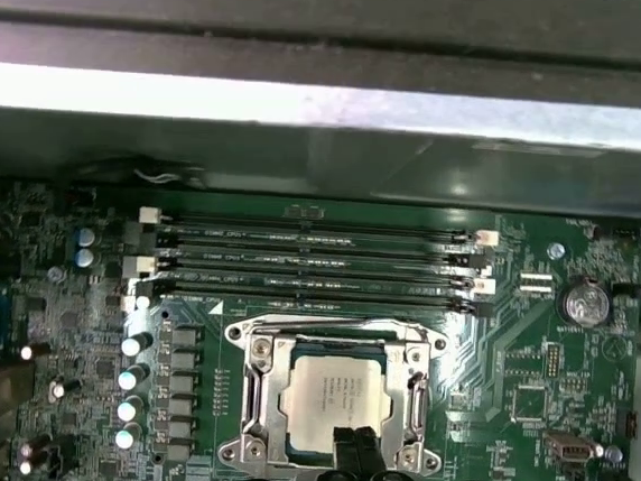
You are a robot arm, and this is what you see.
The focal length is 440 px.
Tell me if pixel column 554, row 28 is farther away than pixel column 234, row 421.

nope

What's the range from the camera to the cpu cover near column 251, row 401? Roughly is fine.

The camera is 0.20 m from the cpu cover near column 251, row 401.

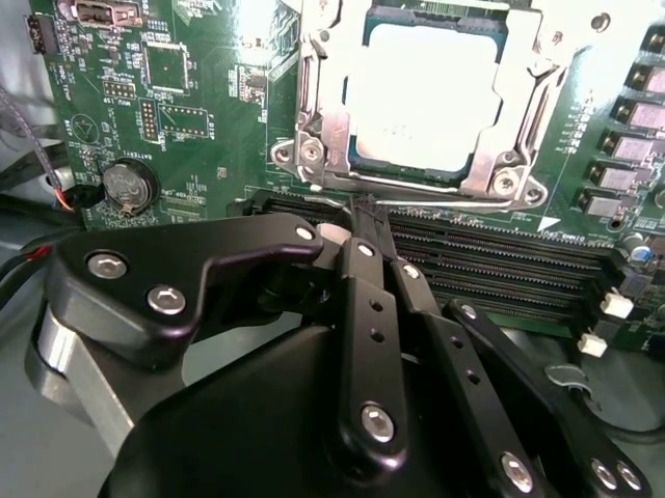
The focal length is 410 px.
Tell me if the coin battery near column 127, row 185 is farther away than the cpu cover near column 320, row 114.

yep

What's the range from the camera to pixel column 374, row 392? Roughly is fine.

The camera is 0.07 m from pixel column 374, row 392.

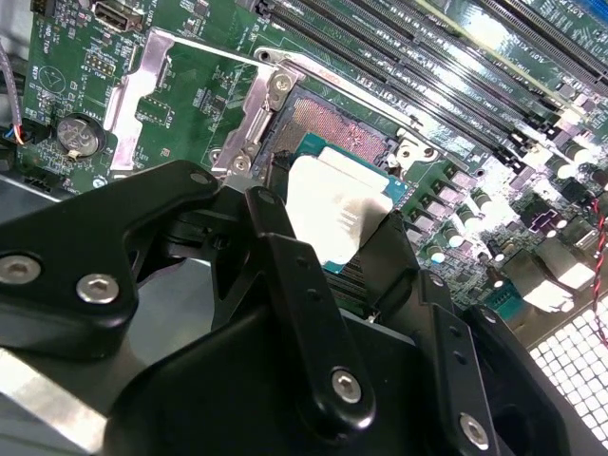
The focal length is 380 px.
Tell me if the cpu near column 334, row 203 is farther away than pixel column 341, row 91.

nope

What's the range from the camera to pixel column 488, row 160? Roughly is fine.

The camera is 0.19 m from pixel column 488, row 160.

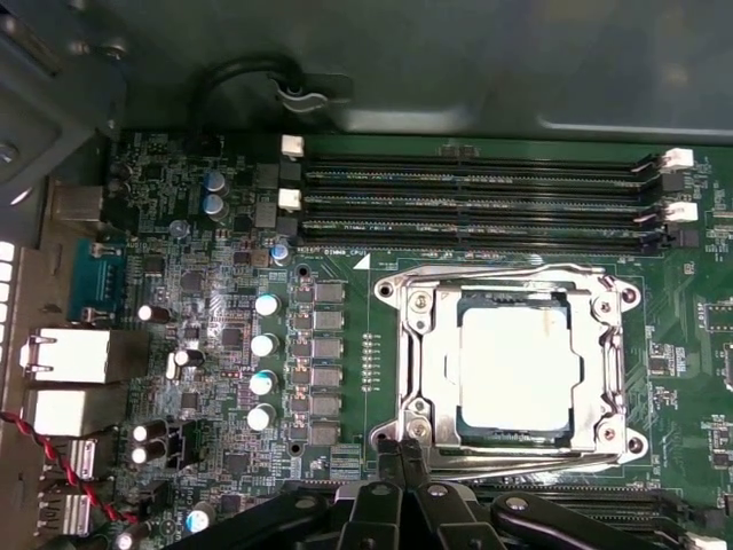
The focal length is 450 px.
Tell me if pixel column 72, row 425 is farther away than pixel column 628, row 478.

nope

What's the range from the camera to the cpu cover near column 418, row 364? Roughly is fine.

The camera is 0.17 m from the cpu cover near column 418, row 364.

